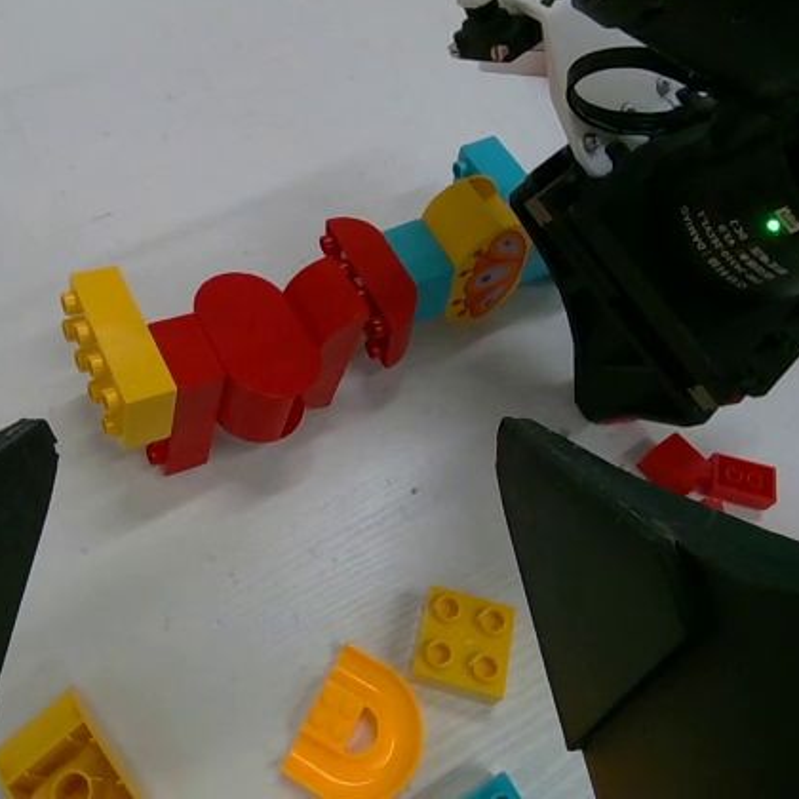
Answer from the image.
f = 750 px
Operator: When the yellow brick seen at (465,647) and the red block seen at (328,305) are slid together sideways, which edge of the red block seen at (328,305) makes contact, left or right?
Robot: right
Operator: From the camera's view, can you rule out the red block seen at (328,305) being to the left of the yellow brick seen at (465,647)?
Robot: no
